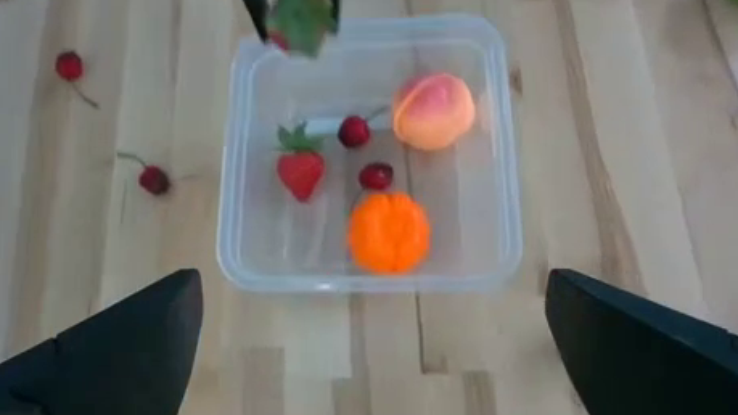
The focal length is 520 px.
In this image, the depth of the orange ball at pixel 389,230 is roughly 32 centimetres.
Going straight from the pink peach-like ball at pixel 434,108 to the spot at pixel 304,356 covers 18 centimetres.
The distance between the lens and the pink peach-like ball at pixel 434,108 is 33 centimetres.
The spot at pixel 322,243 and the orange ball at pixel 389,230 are 6 centimetres apart.
